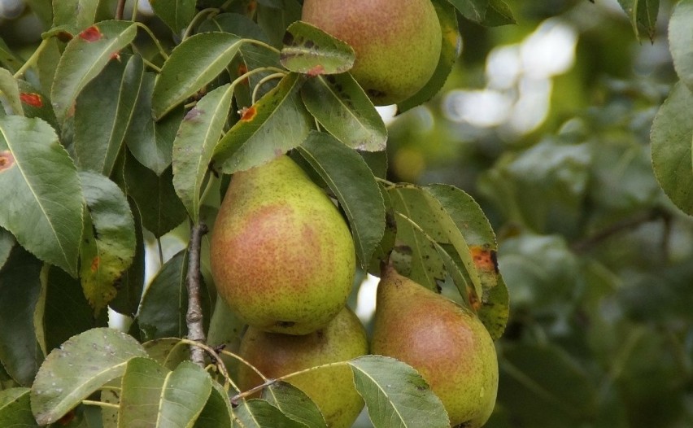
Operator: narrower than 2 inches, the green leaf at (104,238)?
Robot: Yes.
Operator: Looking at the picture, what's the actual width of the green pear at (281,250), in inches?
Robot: 2.7
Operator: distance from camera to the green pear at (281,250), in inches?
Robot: 29.1
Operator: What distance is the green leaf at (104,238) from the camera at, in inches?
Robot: 30.8
